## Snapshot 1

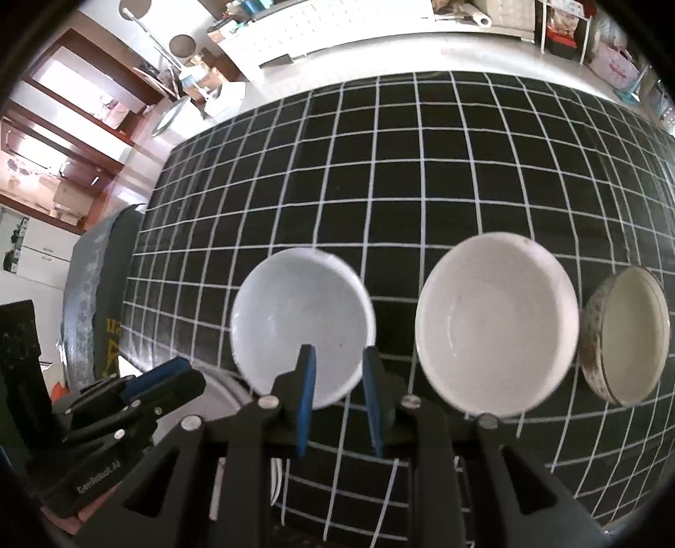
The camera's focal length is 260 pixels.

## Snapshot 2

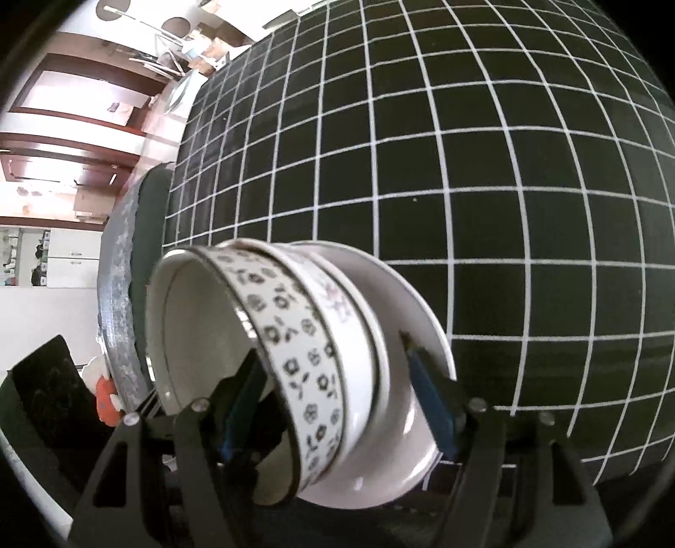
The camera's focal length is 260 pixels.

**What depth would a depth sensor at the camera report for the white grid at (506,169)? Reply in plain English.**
The white grid at (506,169) sits 13.0cm from the camera.

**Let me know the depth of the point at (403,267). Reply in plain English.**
From the look of it, the point at (403,267) is 16.7cm from the camera.

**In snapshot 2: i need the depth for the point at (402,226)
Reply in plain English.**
Measured from the camera, the point at (402,226) is 16.7cm away.

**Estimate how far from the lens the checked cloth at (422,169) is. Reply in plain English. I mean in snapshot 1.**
The estimated depth of the checked cloth at (422,169) from the camera is 22.4cm.

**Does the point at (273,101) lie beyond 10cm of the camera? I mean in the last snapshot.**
yes

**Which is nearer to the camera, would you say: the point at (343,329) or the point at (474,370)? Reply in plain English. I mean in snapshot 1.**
Between the point at (343,329) and the point at (474,370), the one that comes first in depth is the point at (474,370).

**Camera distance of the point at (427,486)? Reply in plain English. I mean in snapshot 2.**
The point at (427,486) sits 14.7cm from the camera.

